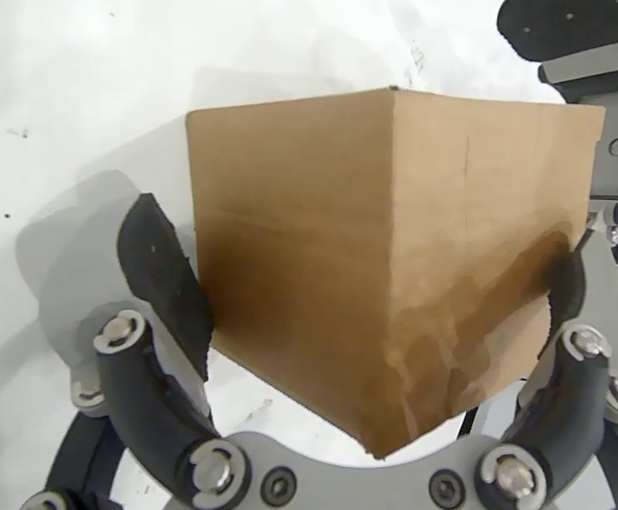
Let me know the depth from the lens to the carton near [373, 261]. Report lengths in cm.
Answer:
about 7.9cm
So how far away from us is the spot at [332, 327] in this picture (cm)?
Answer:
about 9.2cm
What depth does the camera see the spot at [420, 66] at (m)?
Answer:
about 0.212m
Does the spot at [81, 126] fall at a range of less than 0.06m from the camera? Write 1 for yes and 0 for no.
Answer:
0
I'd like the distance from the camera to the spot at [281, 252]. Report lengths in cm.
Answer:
about 10.2cm
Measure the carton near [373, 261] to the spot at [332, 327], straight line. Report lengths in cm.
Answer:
about 2.1cm
